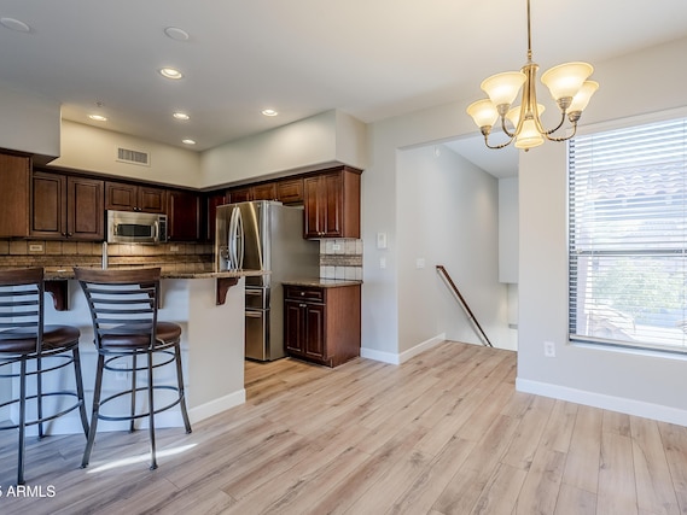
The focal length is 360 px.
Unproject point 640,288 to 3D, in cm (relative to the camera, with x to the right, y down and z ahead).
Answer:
(229, 24, 272)

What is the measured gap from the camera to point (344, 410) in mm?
2828

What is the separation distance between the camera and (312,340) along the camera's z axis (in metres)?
3.95

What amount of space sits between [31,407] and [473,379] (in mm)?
3528

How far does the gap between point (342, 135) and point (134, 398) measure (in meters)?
3.00

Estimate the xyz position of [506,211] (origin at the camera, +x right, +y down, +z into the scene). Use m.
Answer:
(3.32, -0.93, 7.25)

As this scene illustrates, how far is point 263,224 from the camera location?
405 centimetres

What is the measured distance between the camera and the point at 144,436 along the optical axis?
2.47m

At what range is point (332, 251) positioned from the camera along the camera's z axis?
4.57 meters

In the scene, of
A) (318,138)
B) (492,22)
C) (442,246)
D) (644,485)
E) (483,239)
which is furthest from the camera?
(483,239)

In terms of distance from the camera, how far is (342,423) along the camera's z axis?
2611mm

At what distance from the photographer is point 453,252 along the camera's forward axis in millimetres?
5398

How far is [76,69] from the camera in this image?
3028 mm

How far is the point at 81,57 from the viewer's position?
2834mm

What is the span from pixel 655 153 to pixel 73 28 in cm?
422

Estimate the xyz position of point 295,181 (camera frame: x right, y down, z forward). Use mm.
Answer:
(-593, -943, 4506)

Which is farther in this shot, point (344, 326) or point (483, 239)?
point (483, 239)

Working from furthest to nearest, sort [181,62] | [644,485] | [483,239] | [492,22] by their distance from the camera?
1. [483,239]
2. [181,62]
3. [492,22]
4. [644,485]

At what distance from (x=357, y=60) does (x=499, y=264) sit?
18.8 ft

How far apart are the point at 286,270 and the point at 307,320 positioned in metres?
0.66

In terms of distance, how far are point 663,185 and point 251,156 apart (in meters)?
4.17

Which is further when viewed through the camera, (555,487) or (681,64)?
(681,64)

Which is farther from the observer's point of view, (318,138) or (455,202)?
(455,202)
